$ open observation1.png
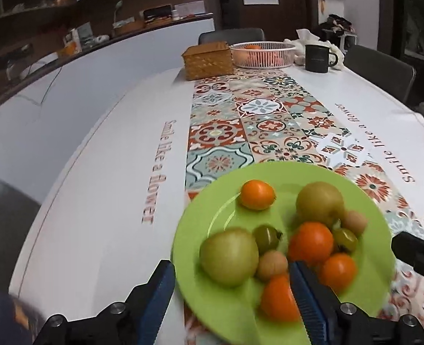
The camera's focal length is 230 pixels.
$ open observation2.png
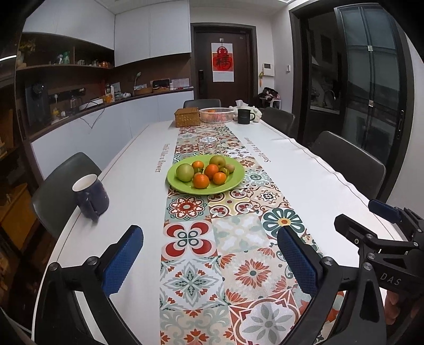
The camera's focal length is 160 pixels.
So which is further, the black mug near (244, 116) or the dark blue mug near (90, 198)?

The black mug.

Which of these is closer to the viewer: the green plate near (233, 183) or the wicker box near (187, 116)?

The green plate.

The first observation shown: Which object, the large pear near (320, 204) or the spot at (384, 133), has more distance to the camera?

The spot at (384, 133).

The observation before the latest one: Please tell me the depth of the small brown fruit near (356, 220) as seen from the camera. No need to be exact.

18 cm.

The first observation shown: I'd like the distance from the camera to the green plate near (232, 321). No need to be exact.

14 cm.

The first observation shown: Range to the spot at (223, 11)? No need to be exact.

175 cm.

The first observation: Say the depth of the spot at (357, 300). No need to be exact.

13 cm.

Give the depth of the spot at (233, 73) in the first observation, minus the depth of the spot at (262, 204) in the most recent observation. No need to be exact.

34 cm.

